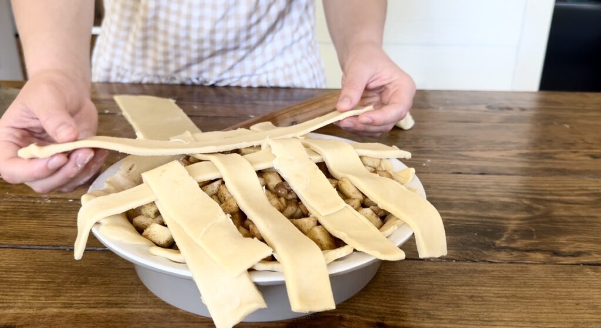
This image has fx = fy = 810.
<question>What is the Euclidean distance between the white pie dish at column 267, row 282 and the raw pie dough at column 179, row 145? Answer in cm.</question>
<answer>I get 17.7 centimeters.</answer>
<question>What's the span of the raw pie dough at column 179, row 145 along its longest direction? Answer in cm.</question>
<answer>About 29.9 centimeters, I think.</answer>
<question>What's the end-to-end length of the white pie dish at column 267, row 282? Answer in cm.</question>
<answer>It's about 23.6 centimeters long.</answer>
